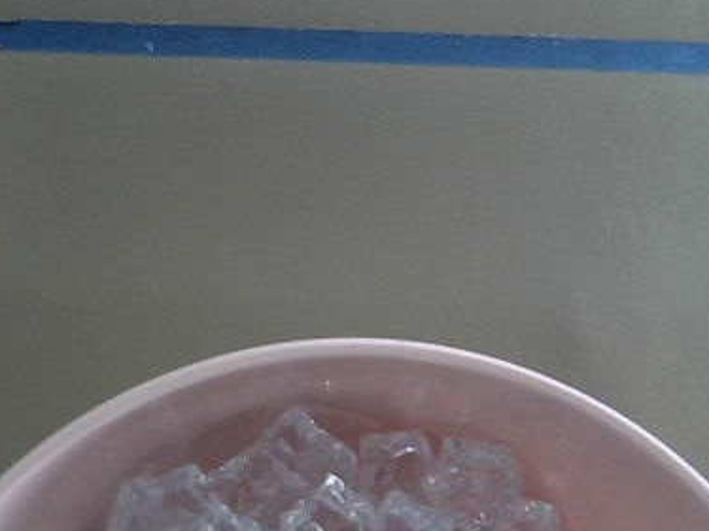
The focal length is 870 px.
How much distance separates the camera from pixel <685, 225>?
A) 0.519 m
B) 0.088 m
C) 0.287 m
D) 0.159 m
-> C)
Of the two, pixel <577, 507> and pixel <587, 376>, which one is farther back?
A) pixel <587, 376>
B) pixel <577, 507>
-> A)
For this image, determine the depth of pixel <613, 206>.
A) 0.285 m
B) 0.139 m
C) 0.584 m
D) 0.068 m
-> A)
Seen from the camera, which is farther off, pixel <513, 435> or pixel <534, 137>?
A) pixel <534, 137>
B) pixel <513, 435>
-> A)
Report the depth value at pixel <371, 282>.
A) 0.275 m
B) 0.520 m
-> A)
